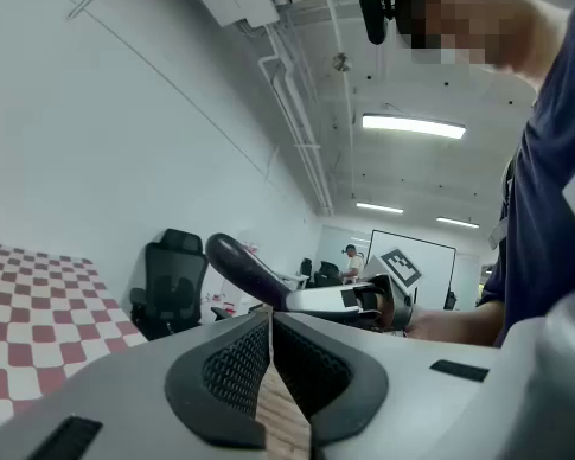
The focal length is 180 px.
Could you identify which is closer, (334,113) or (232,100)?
(232,100)

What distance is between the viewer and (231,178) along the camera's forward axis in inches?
71.65

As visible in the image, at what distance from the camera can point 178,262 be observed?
121.7 centimetres

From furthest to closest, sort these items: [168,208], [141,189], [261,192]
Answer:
[261,192], [168,208], [141,189]

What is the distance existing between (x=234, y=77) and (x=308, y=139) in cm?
122.9

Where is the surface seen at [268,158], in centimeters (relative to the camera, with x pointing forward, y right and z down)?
(240.1, -25.8, -101.6)

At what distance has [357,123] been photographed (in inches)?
110.19

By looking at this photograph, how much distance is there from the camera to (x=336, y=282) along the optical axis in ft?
7.323

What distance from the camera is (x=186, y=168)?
1.290 metres

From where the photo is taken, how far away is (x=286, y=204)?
127.19 inches

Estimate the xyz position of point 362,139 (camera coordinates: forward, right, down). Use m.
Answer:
(3.153, 1.482, -1.745)

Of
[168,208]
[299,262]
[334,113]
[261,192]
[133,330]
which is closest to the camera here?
[133,330]

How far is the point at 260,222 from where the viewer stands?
255.2cm

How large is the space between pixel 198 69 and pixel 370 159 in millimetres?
3638

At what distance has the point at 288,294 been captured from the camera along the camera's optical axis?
0.187 metres

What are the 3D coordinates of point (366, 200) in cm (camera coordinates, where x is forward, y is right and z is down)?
(502.3, 232.8, -83.2)

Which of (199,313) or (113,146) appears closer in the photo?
(113,146)

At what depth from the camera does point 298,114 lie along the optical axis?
1862mm

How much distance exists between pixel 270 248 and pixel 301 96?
2.320 meters

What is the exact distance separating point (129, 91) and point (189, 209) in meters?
1.007

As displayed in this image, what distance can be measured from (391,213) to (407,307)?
5.295 meters

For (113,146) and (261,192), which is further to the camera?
(261,192)

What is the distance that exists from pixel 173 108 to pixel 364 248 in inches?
198.11
